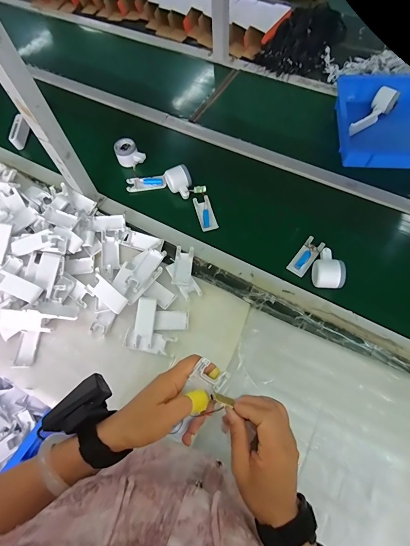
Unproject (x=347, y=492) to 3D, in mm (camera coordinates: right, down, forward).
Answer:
(227, 351, 477)

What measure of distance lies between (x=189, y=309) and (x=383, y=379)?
379 mm

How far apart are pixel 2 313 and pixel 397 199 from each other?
928 mm

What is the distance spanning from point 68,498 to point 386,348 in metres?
0.558

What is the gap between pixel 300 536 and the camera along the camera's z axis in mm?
295

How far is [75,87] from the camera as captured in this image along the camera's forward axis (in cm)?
93.4

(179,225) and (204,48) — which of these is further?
(204,48)

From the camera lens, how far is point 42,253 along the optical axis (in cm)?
64.8

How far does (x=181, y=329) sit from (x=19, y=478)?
1.111ft

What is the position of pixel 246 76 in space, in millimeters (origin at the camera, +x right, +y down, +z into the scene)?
(134, -634, 968)

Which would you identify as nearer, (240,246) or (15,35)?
(240,246)

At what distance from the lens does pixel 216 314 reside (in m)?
0.606

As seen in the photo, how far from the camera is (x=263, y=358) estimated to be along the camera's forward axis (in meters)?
0.580

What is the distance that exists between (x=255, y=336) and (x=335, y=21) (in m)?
1.178

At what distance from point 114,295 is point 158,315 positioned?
10.0cm

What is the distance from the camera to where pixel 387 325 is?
2.024 feet

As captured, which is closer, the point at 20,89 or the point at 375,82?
the point at 20,89

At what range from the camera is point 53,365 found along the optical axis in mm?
594

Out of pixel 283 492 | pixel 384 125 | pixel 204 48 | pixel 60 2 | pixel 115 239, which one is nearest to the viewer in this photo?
pixel 283 492

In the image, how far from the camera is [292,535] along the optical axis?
0.293 meters

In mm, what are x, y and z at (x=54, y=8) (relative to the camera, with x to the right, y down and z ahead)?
(-628, -1099, 1250)

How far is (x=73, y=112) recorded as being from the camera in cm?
94.8

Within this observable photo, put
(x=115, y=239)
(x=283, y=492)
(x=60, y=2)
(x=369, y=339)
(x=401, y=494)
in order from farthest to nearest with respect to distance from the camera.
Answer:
1. (x=60, y=2)
2. (x=115, y=239)
3. (x=369, y=339)
4. (x=401, y=494)
5. (x=283, y=492)
